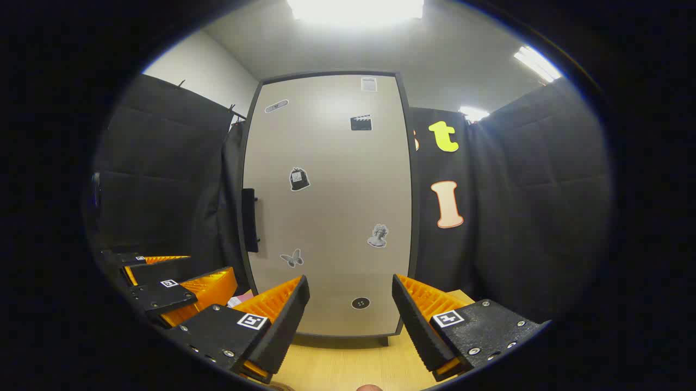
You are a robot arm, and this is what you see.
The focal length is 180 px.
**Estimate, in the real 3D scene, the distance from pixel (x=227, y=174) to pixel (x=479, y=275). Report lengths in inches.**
68.9 in

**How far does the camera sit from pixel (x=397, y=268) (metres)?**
0.315 m

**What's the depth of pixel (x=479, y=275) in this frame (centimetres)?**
65.1 cm

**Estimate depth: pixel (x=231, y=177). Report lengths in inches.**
40.3 in

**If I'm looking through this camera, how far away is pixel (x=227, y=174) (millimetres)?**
1015 mm

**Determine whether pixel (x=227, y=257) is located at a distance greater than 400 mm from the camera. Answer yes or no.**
yes

